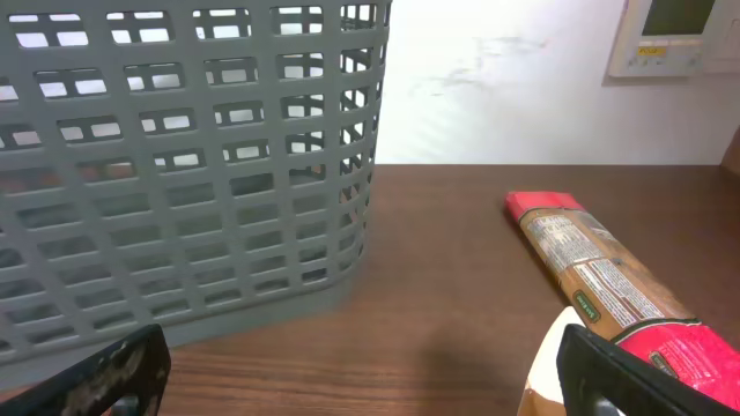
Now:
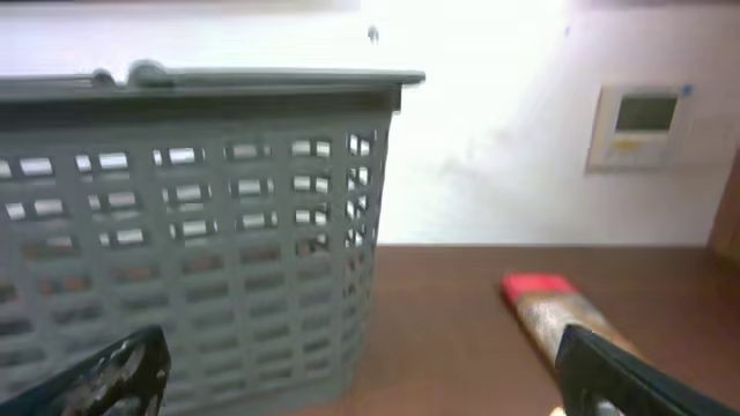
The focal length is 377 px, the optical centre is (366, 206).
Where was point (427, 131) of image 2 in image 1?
[432, 35]
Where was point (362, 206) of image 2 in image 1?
[360, 101]
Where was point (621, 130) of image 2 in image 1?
[648, 33]
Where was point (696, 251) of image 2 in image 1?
[710, 169]
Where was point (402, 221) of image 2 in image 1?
[403, 138]
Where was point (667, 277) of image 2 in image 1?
[678, 195]
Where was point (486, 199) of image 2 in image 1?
[493, 114]
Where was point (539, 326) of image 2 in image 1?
[543, 241]
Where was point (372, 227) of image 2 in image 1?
[370, 126]
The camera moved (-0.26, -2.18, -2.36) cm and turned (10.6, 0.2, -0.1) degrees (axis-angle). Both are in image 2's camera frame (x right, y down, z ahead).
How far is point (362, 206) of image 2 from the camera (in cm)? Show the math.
Match in image 1: (360, 101)
Lens distortion: small
Without the rotation = (360, 101) rotated by (-10.6, -0.2, 0.1) degrees = (359, 173)
Disparity in y = 173 − 206 = -33 px
Pixels from centre = 173 − 206 = -33 px
Depth = (focal length × move down − pixels from centre × move ahead) ÷ disparity = (377 × (-2.18) − (-33) × (-2.36)) ÷ (-33) = (-821.86 − 77.88) ÷ (-33) = -899.74 ÷ (-33) = 27.3 cm
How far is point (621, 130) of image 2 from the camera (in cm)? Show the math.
Match in image 1: (648, 33)
Lens distortion: small
Without the rotation = (648, 33) rotated by (-10.6, -0.2, 0.1) degrees = (629, 112)
Disparity in y = 112 − 130 = -18 px
Pixels from centre = 112 − 206 = -94 px
Depth = (focal length × move down − pixels from centre × move ahead) ÷ disparity = (377 × (-2.18) − (-94) × (-2.36)) ÷ (-18) = (-821.86 − 221.84) ÷ (-18) = -1043.7 ÷ (-18) = 58.0 cm
